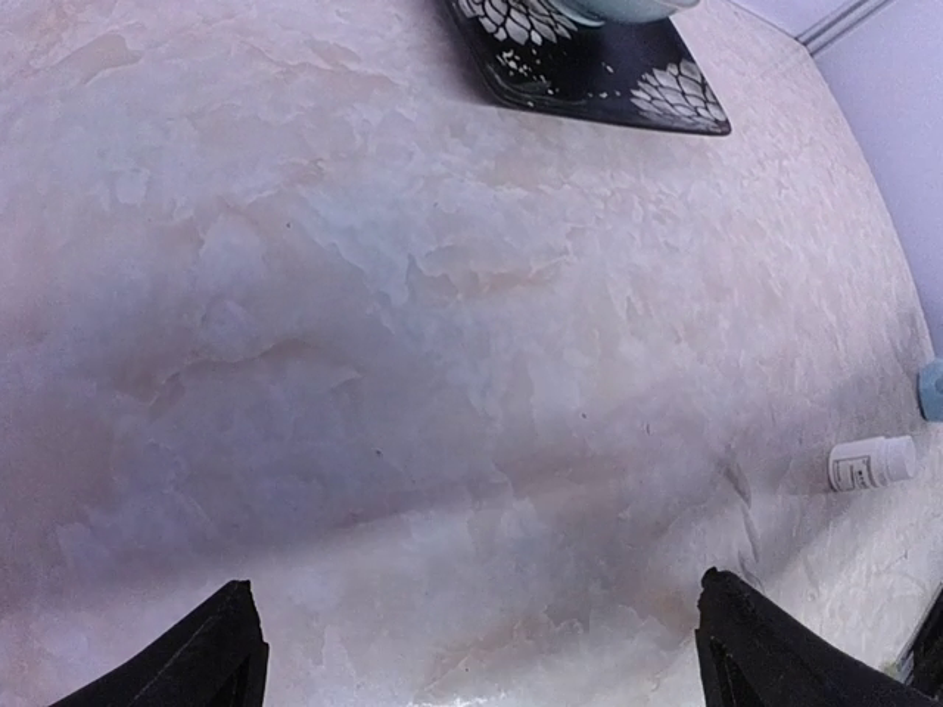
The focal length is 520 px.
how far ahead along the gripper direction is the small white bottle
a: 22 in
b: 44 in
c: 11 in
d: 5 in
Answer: d: 5 in
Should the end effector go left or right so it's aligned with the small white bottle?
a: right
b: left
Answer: a: right
